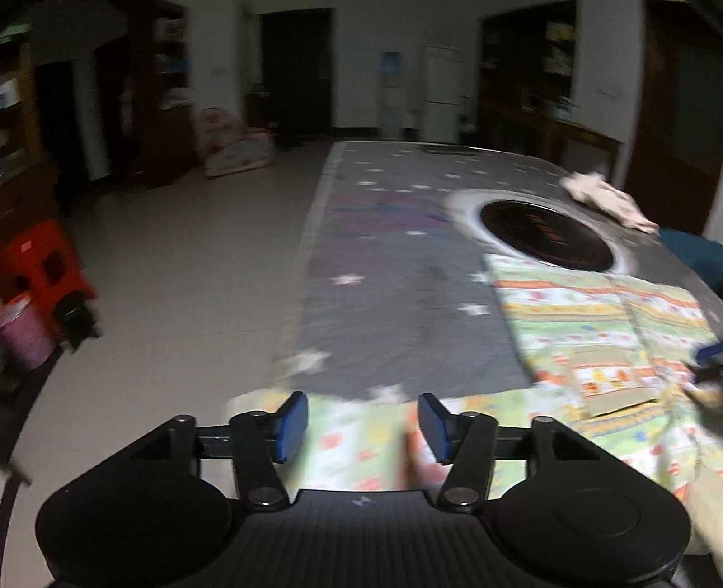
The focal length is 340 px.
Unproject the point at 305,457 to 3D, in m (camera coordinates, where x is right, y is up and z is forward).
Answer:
(-0.033, -0.079, 0.178)

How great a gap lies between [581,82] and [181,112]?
394.3 centimetres

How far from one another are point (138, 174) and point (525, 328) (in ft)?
12.98

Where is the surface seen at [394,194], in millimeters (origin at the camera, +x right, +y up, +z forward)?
(49, 200, 516)

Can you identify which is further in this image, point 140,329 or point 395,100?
point 395,100

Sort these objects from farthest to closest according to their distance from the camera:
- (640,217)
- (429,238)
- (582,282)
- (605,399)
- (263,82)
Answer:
1. (263,82)
2. (640,217)
3. (429,238)
4. (582,282)
5. (605,399)

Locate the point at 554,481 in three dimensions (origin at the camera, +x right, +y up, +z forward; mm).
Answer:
(42, -36, 59)

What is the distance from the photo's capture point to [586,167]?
2145mm

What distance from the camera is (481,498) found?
0.195 feet

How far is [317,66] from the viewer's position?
3492 mm

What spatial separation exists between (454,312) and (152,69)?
3663 mm

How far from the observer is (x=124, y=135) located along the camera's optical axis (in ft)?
8.29

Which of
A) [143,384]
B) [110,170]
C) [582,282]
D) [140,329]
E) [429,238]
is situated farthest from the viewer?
[110,170]

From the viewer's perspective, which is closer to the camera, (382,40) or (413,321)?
(413,321)

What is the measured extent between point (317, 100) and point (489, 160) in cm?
404.7

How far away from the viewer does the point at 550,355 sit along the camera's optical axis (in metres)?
0.23

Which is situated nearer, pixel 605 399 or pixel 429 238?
pixel 605 399

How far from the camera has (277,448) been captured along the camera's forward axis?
0.10 m

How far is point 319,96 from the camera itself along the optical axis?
12.347ft

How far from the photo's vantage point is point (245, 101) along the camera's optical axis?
3.20 m

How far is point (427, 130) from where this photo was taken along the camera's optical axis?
12.541 feet

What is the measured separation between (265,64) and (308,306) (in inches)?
184.14

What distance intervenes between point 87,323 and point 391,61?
4451mm
